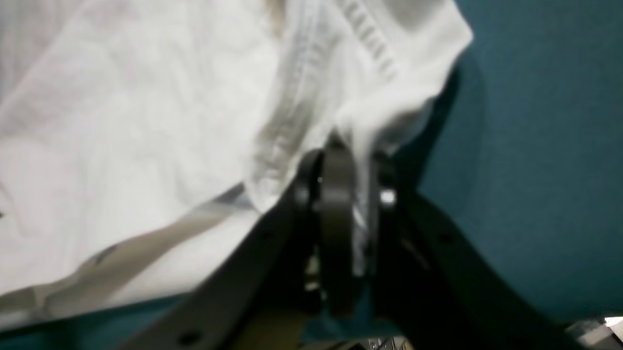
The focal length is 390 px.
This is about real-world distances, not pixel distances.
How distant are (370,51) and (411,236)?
64 mm

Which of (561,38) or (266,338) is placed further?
(561,38)

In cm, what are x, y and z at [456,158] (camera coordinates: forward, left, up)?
(12.3, -4.7, 0.5)

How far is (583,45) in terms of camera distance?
4.25 inches

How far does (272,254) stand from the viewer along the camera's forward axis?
0.077 m

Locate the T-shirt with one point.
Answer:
(112, 117)

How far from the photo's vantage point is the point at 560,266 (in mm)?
105

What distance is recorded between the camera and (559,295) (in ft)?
0.348

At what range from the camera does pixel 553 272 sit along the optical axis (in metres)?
0.106

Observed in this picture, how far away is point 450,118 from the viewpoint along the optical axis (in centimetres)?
12.4

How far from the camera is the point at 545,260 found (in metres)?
0.107

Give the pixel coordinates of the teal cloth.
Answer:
(614, 117)

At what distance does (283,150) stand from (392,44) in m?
0.048

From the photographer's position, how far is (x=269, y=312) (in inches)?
2.89

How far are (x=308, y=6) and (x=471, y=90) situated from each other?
5.7 centimetres

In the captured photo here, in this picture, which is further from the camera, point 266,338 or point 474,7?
point 474,7

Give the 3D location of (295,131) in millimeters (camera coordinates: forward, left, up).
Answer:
(129, 5, 14)

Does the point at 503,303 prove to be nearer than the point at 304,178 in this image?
Yes

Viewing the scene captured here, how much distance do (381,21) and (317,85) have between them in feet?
0.090
